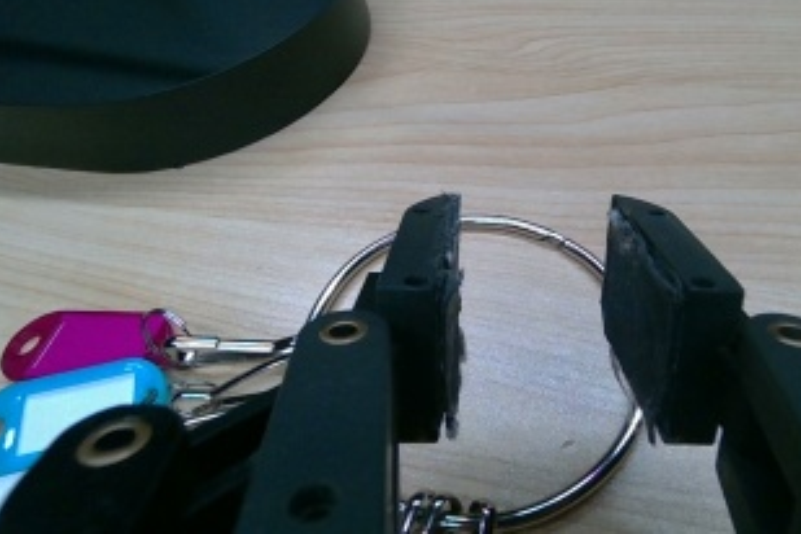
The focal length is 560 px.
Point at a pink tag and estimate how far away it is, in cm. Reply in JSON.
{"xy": [68, 340], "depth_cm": 14.8}
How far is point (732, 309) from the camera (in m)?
0.073
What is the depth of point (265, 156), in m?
0.198
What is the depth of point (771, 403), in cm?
6.3
